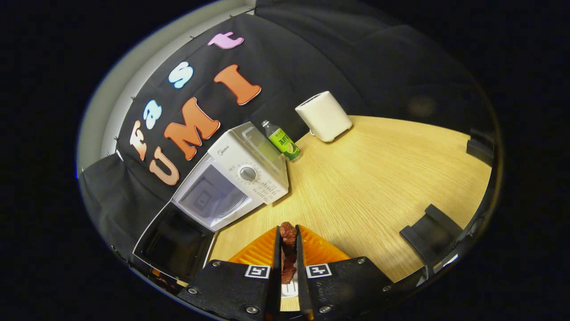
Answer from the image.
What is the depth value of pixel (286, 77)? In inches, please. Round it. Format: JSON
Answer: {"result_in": 25}
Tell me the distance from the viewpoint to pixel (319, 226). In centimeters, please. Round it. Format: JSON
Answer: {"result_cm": 24}
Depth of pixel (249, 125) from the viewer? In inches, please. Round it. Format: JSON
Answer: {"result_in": 19}
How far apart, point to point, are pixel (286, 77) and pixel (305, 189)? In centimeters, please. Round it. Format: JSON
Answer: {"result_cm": 67}
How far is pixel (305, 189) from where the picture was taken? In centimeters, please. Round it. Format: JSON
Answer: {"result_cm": 37}
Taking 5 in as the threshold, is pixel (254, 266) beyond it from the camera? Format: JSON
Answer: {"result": false}
